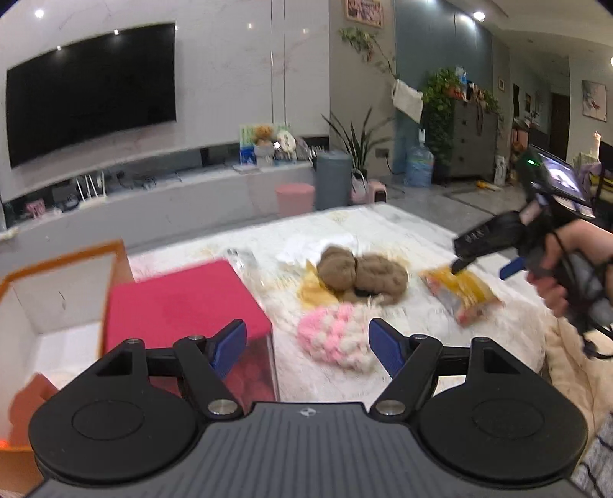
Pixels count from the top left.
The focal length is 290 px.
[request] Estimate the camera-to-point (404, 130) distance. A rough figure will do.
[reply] 2.5 m.
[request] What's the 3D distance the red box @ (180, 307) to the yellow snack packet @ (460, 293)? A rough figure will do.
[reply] 0.3 m.
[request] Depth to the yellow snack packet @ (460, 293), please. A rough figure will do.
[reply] 0.3 m.
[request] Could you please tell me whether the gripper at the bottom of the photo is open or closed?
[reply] The gripper is open.
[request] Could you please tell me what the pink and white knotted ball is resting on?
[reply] The white table
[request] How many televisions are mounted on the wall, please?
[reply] One television
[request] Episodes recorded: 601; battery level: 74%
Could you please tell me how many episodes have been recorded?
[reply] 601 episodes
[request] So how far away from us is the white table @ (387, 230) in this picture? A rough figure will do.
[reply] 0.6 m.
